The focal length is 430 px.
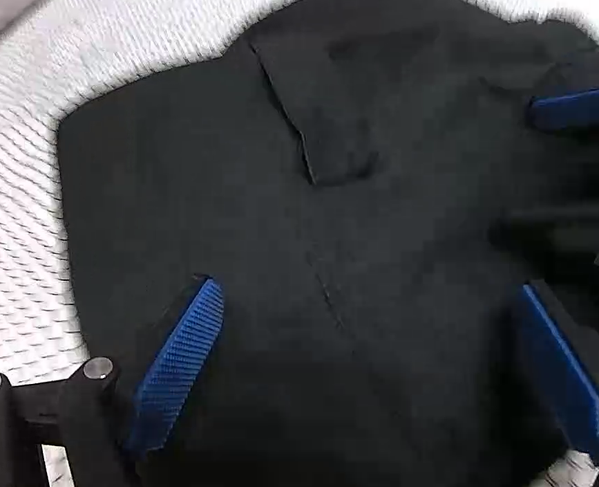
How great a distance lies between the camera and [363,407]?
0.129 meters

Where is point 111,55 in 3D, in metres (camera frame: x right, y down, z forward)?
(-0.169, -0.152, 0.319)

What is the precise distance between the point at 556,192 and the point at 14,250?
0.936ft

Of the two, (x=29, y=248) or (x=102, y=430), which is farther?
(x=29, y=248)

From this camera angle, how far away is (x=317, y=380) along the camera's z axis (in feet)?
0.444

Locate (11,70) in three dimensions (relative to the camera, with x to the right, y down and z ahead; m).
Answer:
(-0.294, -0.149, 0.327)

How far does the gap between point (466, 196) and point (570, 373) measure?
100mm

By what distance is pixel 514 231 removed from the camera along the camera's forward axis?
15.0 centimetres

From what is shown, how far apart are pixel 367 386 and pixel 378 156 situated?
9.4 centimetres

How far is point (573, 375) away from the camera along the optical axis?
0.238 feet

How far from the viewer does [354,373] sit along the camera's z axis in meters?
0.135

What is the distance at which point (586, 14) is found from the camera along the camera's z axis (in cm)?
30.7

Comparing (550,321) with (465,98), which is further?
(465,98)

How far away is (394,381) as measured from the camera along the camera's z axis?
13.2 centimetres

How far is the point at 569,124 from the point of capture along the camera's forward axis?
16.1cm

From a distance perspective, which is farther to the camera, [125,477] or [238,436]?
[238,436]

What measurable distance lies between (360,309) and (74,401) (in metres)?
0.099
